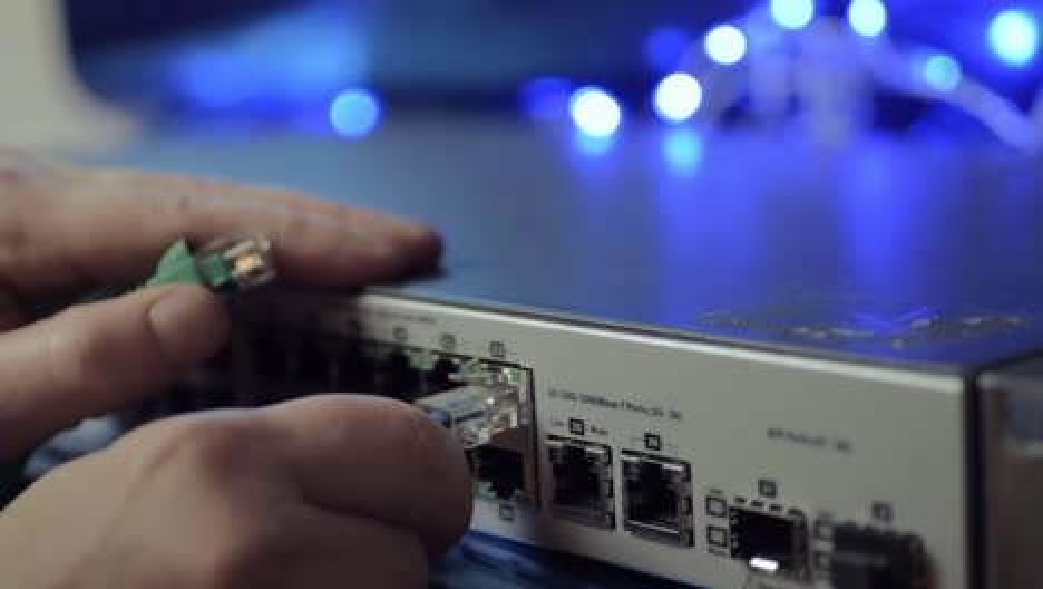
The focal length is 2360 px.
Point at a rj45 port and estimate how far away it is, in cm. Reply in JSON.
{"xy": [582, 480], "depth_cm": 41.9}
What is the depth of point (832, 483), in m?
0.372
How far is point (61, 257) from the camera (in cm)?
48.5
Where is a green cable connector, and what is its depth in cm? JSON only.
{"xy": [217, 266], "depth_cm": 45.8}
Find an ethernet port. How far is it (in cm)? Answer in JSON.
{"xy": [658, 498], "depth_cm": 40.6}
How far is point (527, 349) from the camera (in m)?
0.418
